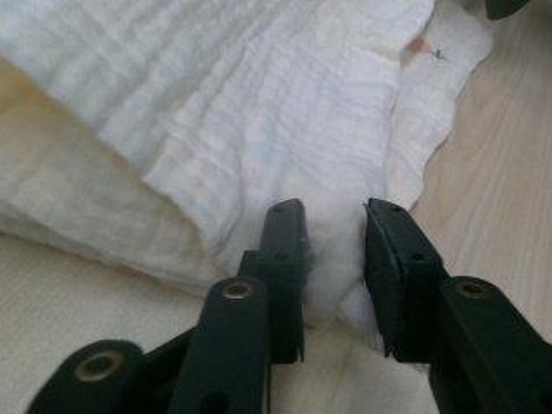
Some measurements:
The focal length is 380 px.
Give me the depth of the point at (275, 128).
13.7 cm.
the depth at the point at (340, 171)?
13.6 cm.
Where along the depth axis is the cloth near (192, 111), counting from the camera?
10.9 cm.
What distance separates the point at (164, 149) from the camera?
9.5 cm.
